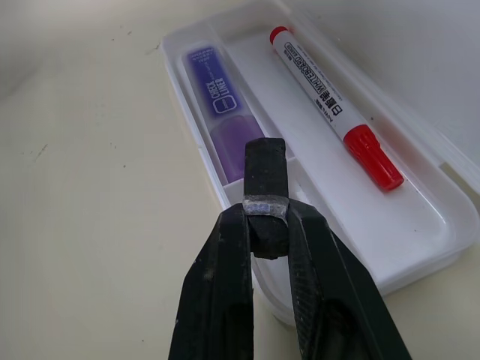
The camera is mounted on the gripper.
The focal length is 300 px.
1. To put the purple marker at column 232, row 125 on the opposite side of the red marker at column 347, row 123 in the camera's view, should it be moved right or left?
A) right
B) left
A)
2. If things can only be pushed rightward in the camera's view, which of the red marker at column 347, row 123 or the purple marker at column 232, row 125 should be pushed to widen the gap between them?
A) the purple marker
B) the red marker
B)
